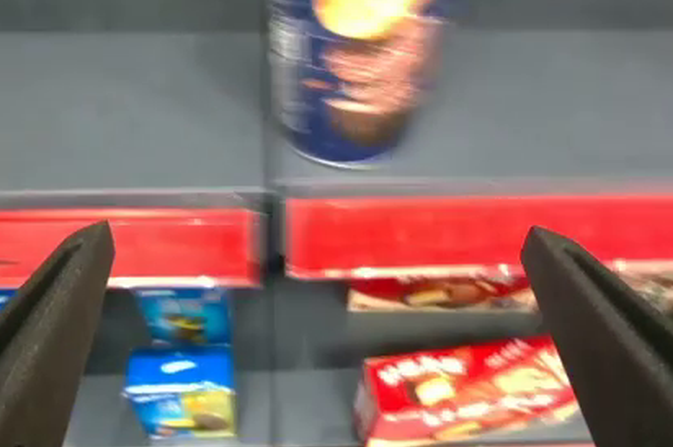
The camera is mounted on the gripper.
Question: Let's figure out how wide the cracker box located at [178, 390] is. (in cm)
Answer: 9.5 cm or so.

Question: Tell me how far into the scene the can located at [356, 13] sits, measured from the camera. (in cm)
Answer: Somewhere near 20.6 cm.

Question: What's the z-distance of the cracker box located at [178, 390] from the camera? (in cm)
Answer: About 47.3 cm.

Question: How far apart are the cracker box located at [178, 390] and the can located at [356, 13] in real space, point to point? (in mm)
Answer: I'd say 362 mm.

